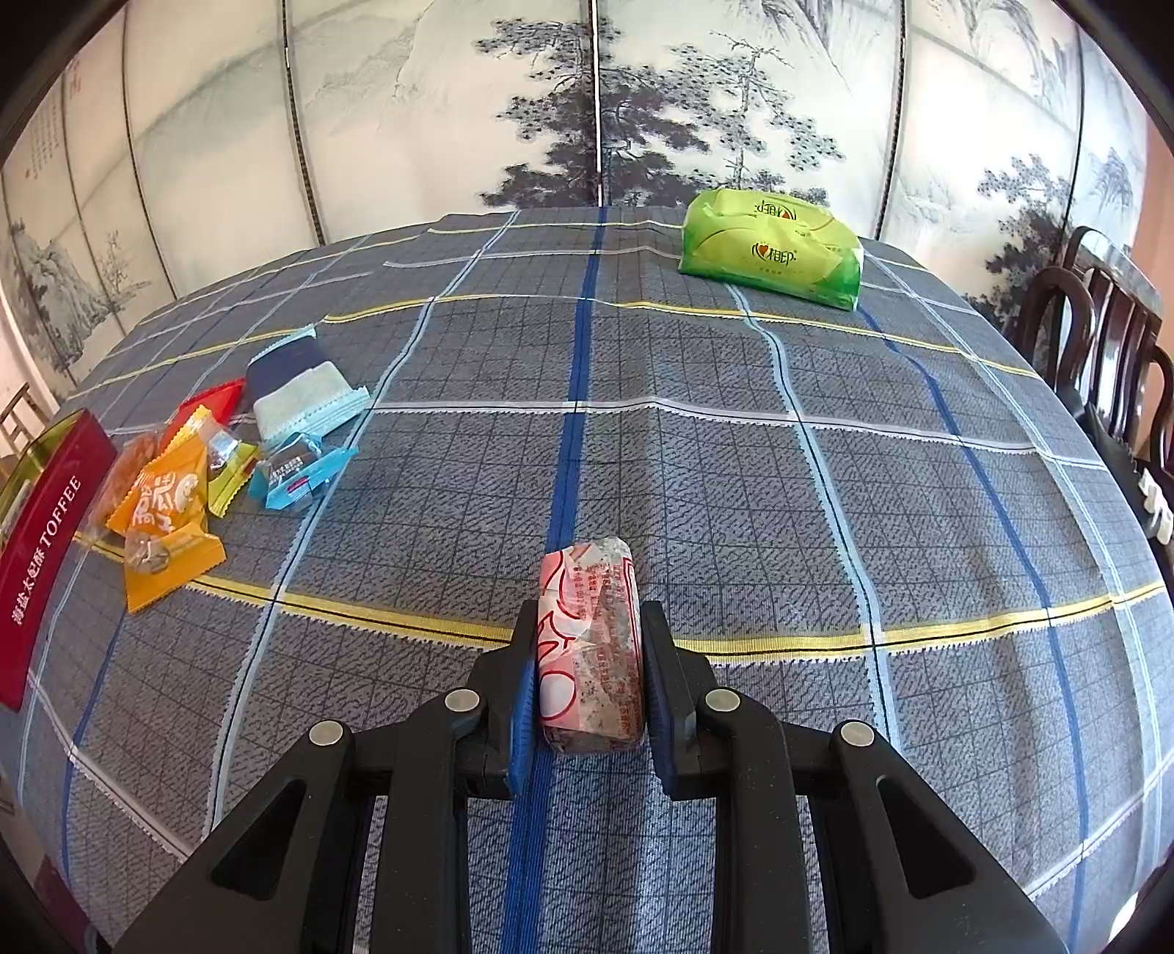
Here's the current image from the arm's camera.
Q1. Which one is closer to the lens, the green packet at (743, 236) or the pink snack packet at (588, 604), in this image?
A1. the pink snack packet

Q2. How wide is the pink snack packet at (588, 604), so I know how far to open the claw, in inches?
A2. 0.9 inches

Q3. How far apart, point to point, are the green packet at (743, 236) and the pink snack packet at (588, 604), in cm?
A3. 27.9 centimeters

